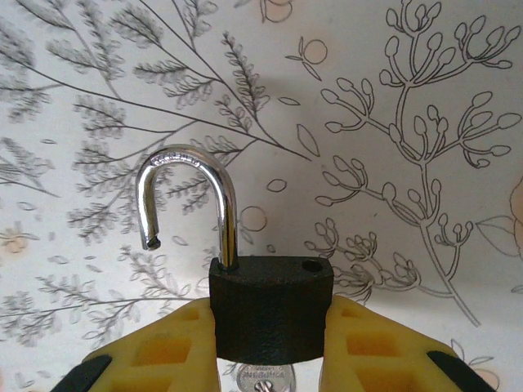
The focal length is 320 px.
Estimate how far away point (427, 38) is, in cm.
8.8
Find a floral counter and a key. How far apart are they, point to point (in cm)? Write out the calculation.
Floral counter: pixel (409, 98), depth ≈ 9.2 cm
Key: pixel (261, 377), depth ≈ 9.7 cm
Gap in the image plane ≈ 9.4 cm
Depth gap = 9.7 − 9.2 = 0.5 cm
Total distance = √(gap in the image plane² + depth gap²) = √(9.4² + 0.5²) = 9.4 cm
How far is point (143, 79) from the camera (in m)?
0.103
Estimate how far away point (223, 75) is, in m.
0.099
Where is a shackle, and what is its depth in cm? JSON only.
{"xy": [190, 192], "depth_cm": 10.8}
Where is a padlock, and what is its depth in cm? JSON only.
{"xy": [271, 302], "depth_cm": 8.2}
